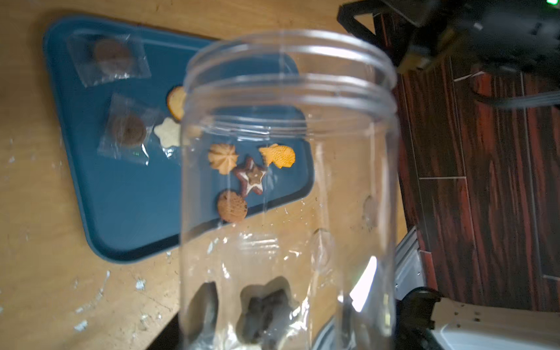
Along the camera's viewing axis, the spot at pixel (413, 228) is 70.1 cm out.
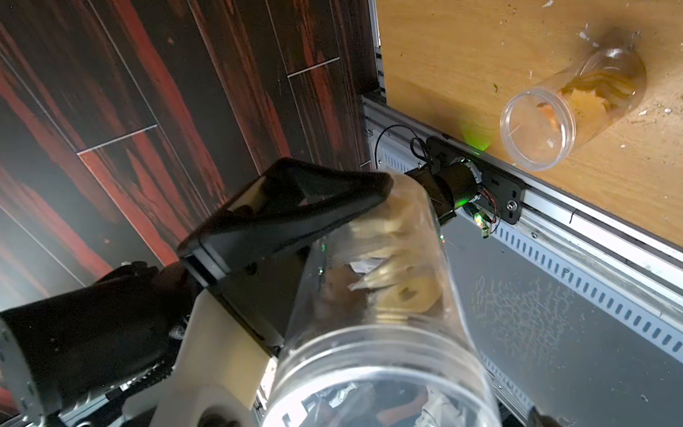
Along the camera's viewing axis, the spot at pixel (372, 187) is 14.7 cm out.
